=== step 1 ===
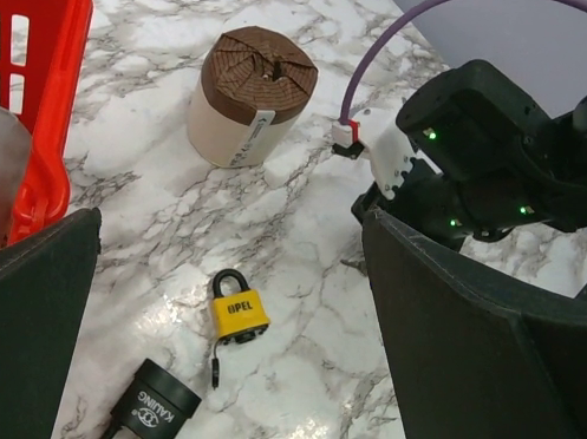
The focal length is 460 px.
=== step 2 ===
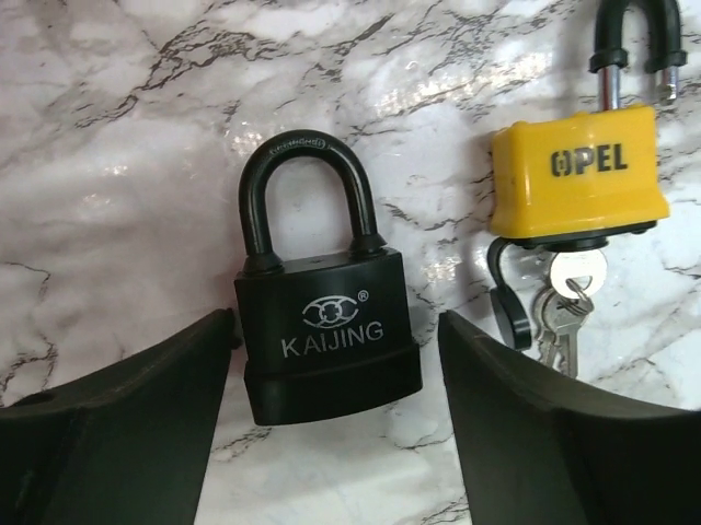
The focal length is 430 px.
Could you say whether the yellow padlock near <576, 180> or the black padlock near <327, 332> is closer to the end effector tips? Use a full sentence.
When the yellow padlock near <576, 180> and the black padlock near <327, 332> are compared by distance to the fingertips, the closer is the black padlock.

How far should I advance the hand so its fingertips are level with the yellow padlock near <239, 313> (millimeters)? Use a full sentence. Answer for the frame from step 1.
The fingertips would draw level with the yellow padlock near <239, 313> after a forward move of 79mm.

